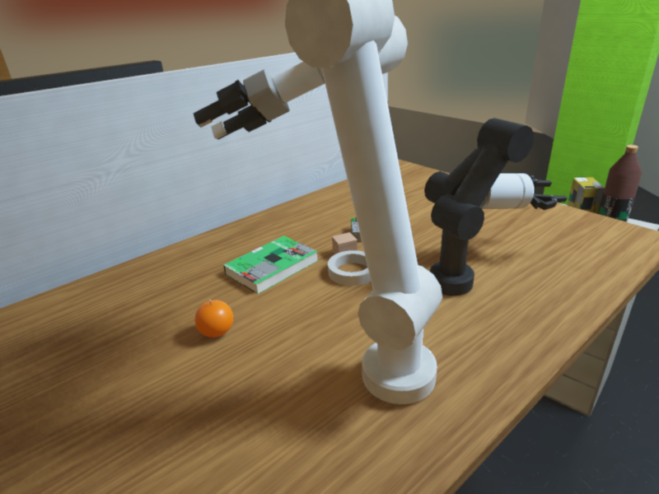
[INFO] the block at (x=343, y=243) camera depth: 100.6 centimetres
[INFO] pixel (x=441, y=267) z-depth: 88.8 centimetres
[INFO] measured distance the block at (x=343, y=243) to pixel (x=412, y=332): 44.5 centimetres
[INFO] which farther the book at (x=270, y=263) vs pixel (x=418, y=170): pixel (x=418, y=170)
